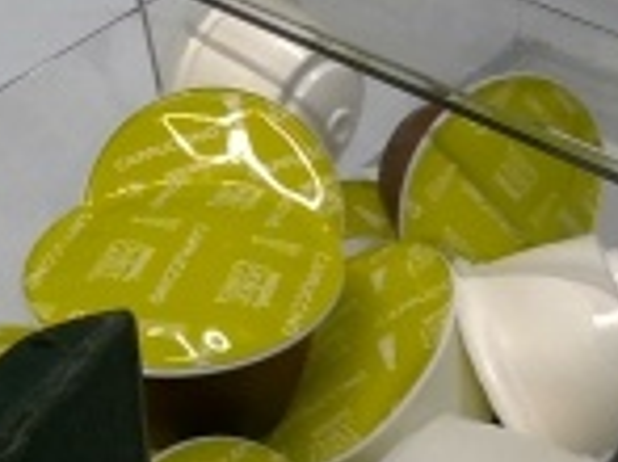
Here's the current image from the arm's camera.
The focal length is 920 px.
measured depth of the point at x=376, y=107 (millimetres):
228
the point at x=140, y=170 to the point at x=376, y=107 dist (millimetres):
63
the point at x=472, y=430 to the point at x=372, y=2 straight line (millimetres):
123
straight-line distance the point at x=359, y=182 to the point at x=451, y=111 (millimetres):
61
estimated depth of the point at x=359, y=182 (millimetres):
232
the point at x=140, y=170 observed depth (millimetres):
195
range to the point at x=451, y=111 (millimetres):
173
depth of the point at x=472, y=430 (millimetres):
140
